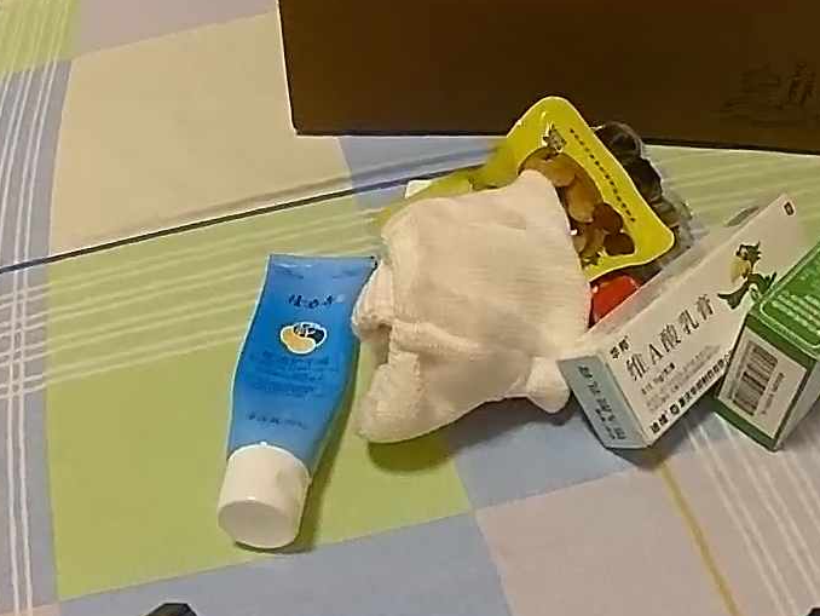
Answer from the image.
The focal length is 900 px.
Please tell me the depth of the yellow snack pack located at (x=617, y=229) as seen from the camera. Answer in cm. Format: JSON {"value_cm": 34.9}
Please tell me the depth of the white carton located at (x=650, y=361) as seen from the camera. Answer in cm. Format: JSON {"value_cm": 30.3}
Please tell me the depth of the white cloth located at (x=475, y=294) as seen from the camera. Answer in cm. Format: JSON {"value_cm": 29.2}
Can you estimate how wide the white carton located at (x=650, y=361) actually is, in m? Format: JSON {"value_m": 0.039}
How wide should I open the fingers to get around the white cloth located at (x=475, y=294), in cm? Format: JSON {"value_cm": 8.5}
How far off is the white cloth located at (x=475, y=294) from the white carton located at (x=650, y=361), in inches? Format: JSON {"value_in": 2.5}
